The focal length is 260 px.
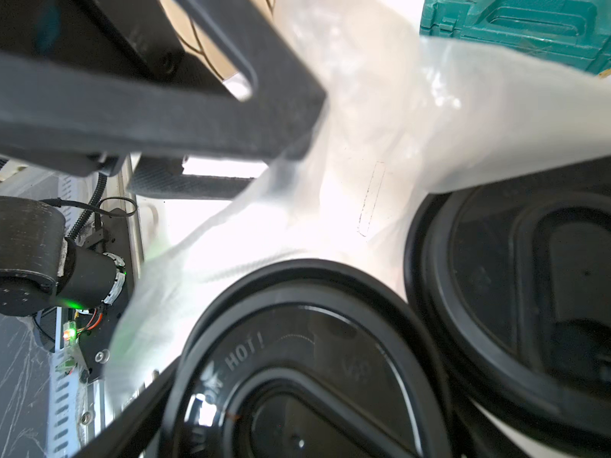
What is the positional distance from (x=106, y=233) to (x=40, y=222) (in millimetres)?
119

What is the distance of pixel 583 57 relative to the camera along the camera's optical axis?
0.271 metres

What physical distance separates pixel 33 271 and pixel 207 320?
0.244m

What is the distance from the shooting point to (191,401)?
0.067 metres

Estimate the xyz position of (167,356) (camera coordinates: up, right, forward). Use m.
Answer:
(-0.128, -0.148, 0.273)

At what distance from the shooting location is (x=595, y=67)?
10.74 inches

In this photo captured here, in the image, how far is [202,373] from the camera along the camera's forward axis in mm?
69

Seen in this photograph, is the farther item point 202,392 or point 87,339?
point 87,339

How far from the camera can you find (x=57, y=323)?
0.999 ft

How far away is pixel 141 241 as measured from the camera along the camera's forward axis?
1.123ft

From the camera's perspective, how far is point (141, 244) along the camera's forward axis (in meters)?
0.341

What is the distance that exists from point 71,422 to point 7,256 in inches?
6.96

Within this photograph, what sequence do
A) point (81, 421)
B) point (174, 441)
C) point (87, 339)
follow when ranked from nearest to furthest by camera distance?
point (174, 441) → point (81, 421) → point (87, 339)

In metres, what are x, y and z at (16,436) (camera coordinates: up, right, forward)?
(-0.205, -0.306, 0.267)

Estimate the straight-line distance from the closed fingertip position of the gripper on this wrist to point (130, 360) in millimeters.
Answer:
276

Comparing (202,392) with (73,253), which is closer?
(202,392)

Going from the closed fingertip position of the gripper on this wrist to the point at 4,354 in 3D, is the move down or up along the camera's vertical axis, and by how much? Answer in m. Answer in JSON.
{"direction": "down", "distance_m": 0.094}

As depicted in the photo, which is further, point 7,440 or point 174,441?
point 7,440

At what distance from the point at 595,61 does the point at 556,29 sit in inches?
2.02

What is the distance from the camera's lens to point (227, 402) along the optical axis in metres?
0.066

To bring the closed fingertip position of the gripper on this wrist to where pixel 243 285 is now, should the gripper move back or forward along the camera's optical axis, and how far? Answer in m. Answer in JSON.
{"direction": "back", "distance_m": 0.018}

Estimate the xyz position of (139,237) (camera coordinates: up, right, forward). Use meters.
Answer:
(-0.010, -0.227, 0.344)

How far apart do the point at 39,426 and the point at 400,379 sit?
1.312ft

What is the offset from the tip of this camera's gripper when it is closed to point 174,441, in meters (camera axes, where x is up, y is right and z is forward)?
(-0.001, -0.031, -0.032)

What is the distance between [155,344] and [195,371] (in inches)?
10.43

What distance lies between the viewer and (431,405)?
0.062m

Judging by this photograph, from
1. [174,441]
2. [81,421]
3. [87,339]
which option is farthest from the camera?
[87,339]
